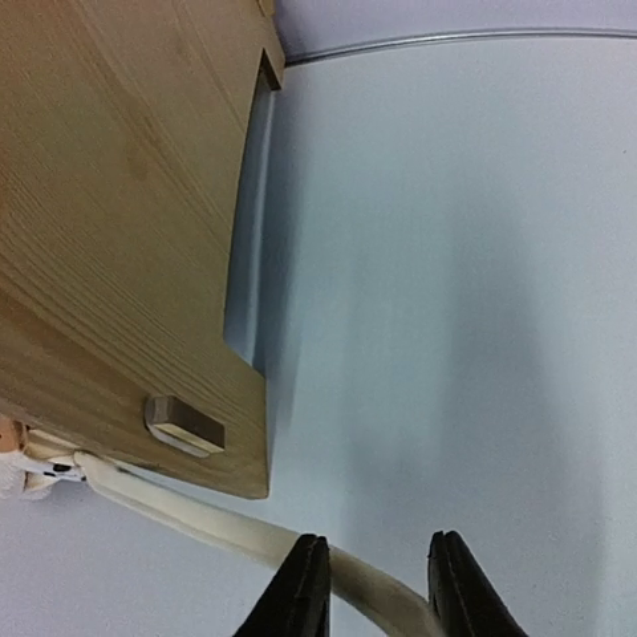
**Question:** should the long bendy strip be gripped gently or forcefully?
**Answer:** gently

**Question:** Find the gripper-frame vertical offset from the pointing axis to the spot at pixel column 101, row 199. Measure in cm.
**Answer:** Up by 6.8 cm.

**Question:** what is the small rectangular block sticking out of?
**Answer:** the wooden panel

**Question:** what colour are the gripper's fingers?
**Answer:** black

